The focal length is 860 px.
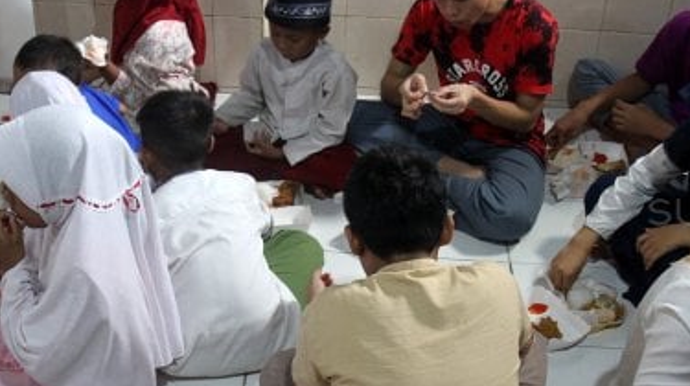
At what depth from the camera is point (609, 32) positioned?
3.79 meters

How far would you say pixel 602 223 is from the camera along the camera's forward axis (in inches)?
106

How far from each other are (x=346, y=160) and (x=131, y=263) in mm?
1312

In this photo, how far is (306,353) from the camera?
1.75 m

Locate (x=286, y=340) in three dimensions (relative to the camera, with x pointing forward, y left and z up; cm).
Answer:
(243, 17, -42)

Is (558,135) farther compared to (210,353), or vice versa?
(558,135)

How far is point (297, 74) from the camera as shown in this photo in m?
3.14

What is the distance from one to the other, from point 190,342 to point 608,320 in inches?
50.2

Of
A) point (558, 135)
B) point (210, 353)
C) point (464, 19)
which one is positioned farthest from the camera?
point (558, 135)

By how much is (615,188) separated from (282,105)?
1.23m

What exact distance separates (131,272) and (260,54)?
139 cm

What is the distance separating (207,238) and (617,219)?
128cm

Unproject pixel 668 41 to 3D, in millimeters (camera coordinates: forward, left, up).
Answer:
(3274, -1208, 567)

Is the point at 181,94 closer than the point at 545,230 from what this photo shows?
Yes

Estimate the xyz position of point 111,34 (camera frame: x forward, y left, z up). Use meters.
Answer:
(3.79, 1.04, 0.71)

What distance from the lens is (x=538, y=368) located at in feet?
7.06

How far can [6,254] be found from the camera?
2199mm

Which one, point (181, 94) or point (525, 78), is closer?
point (181, 94)

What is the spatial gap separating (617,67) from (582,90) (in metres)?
0.23

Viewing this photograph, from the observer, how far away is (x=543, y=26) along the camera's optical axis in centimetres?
297

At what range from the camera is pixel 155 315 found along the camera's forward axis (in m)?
2.20

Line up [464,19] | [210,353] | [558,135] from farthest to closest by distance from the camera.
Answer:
1. [558,135]
2. [464,19]
3. [210,353]

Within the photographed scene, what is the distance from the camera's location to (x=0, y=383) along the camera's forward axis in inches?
82.2
